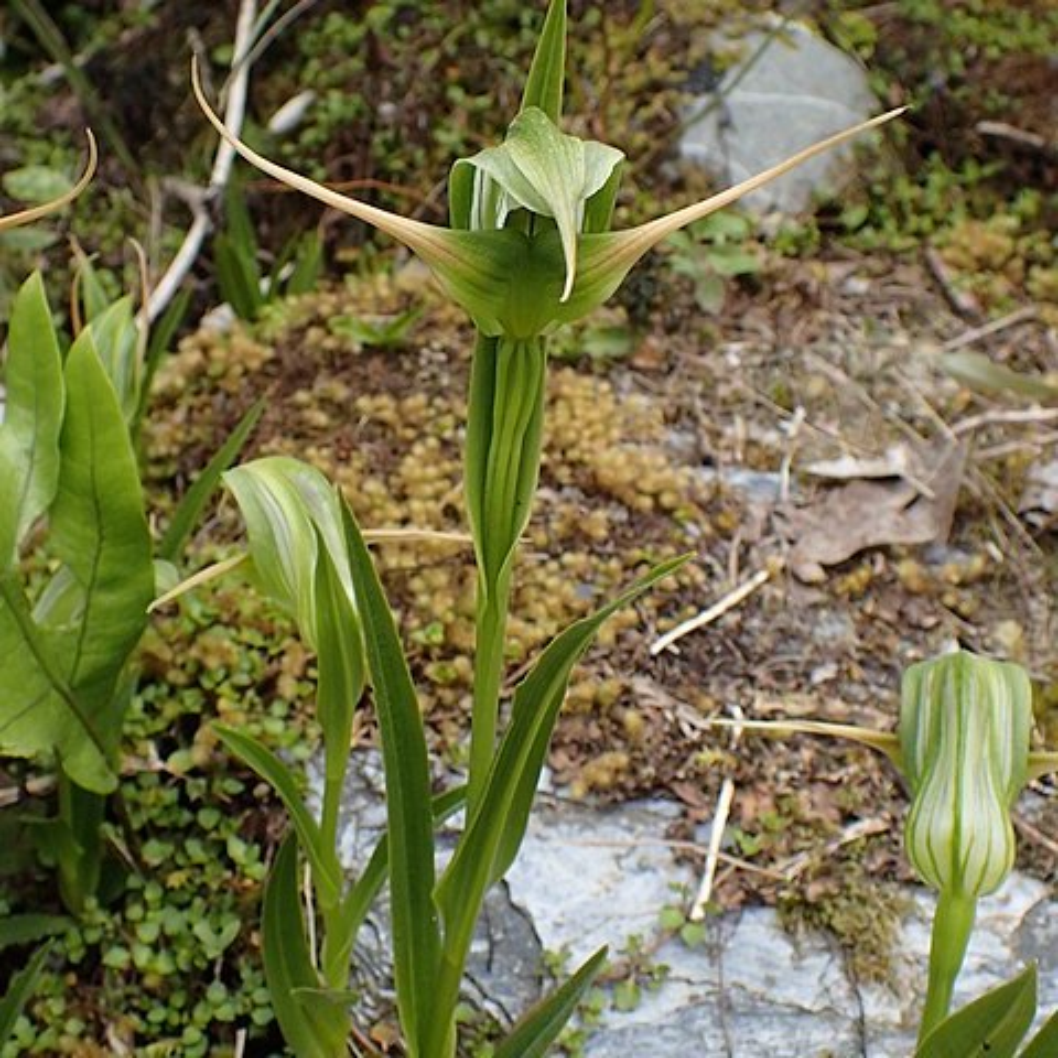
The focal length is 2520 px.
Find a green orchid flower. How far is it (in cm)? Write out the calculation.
Location: (530, 219)
Edge pixels: (265, 173), (900, 113)
Size in pixels = √((900 − 265)² + (173 − 113)²) = 638 px
Real size ≈ 9.9 cm
Depth = focal length × real size ÷ size in pixels = 2520 × 9.9 ÷ 638 = 39.1 cm
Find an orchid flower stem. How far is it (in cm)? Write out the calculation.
Location: (497, 514)
Edge pixels: (474, 810), (510, 342)
Size in pixels = √((510 − 474)² + (810 − 342)²) = 469 px
Real size ≈ 7.9 cm
Depth = focal length × real size ÷ size in pixels = 2520 × 7.9 ÷ 469 = 42.4 cm
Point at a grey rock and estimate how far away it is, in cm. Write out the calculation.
Location: (781, 117)
Edge pixels: (719, 177), (843, 54)
Size in pixels = √((843 − 719)² + (177 − 54)²) = 175 px
Real size ≈ 5.6 cm
Depth = focal length × real size ÷ size in pixels = 2520 × 5.6 ÷ 175 = 80.6 cm
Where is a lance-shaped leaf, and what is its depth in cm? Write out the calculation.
Location: (516, 785)
Edge pixels: (441, 1006), (671, 560)
Size in pixels = √((671 − 441)² + (1006 − 560)²) = 502 px
Real size ≈ 9.0 cm
Depth = focal length × real size ÷ size in pixels = 2520 × 9.0 ÷ 502 = 45.2 cm
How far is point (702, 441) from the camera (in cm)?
68.6
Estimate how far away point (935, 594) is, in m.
0.648
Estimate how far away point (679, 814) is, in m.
0.583
